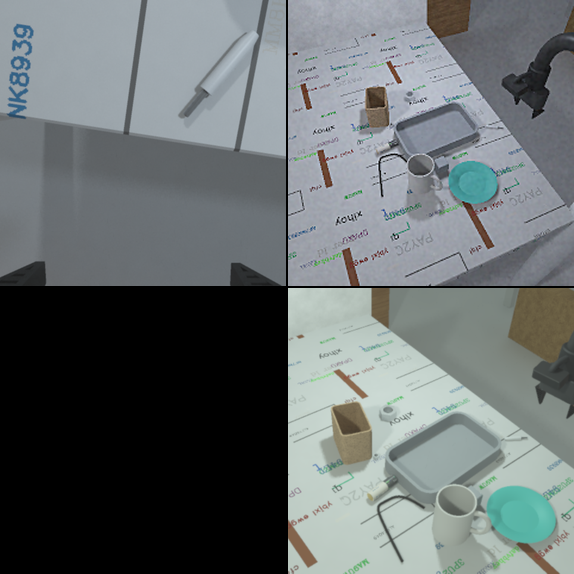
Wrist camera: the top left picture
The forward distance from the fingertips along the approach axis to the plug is 6.7 centimeters.
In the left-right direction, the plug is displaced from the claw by 4.3 centimeters right.
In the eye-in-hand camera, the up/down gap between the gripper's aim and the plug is 7.9 centimeters up.
